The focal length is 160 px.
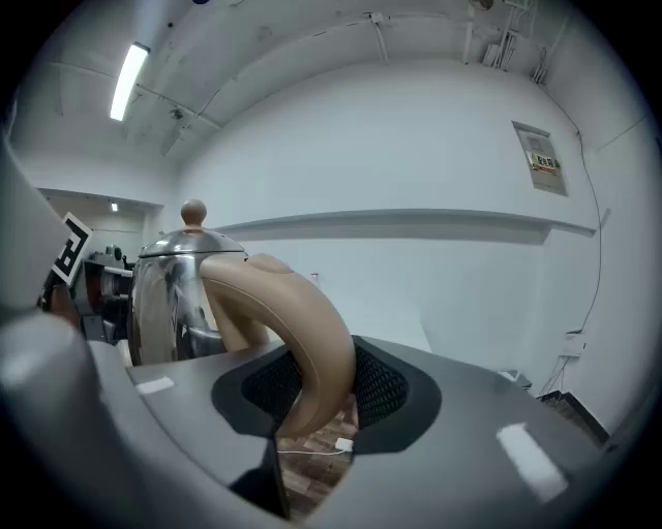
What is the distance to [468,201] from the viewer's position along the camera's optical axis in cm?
68.9

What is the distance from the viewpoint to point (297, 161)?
1.089 m

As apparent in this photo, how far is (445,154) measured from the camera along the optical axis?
28.21 inches

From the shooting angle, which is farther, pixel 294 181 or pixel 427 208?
pixel 294 181

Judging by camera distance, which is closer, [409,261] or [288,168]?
[409,261]

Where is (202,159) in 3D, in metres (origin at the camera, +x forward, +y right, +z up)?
(1.750, -2.017, 1.608)

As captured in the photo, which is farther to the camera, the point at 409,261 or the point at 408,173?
the point at 409,261

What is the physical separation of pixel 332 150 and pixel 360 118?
338mm

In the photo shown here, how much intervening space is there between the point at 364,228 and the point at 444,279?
636mm

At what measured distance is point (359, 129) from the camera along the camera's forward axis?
904 millimetres

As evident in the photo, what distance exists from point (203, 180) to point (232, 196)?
0.961m

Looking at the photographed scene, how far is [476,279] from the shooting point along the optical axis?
80.1cm

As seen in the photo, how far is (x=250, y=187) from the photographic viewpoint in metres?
1.280

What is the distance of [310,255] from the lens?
123.0 cm

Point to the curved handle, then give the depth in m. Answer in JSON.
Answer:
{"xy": [300, 330], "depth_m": 0.078}

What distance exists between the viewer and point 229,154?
145.0cm

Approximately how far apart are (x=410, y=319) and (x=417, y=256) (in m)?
0.430

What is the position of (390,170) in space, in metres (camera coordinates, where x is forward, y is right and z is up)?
(0.848, 0.361, 0.565)
